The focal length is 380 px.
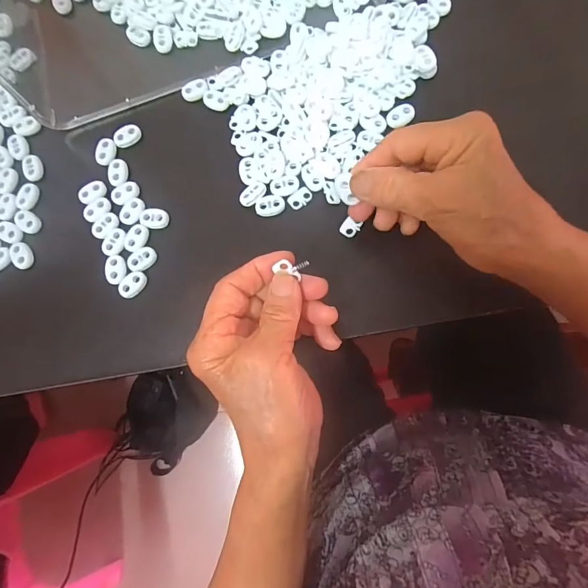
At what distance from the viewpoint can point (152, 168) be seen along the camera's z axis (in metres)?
0.31

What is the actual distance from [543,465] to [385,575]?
16.0 cm

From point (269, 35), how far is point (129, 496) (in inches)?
43.24

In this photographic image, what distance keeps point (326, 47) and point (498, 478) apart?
0.35 meters

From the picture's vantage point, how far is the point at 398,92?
301mm

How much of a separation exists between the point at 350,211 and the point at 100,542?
1029 mm

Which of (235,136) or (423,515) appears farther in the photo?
(235,136)

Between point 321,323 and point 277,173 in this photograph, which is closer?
point 321,323

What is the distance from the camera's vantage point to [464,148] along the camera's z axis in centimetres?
20.3

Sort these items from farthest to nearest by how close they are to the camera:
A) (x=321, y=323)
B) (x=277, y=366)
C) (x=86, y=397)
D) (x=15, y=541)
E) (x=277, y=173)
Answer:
(x=86, y=397)
(x=15, y=541)
(x=277, y=173)
(x=321, y=323)
(x=277, y=366)

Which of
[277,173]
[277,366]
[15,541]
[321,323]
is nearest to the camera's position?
[277,366]

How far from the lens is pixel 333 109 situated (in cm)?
29.8

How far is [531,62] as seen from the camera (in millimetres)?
329

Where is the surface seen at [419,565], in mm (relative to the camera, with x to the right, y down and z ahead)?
(72, 156, 222)

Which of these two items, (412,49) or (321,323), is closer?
(321,323)

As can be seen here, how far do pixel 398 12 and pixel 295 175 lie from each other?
160mm

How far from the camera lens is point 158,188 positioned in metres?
0.31

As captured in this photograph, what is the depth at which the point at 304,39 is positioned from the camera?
309 mm

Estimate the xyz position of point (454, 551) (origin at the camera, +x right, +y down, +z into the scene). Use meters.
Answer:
(0.093, 0.149, 0.223)

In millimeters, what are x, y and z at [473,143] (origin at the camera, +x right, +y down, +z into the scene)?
(93, -78, 200)

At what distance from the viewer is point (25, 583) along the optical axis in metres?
0.70

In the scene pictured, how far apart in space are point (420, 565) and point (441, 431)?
137mm

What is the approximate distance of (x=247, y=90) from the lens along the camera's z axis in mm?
310
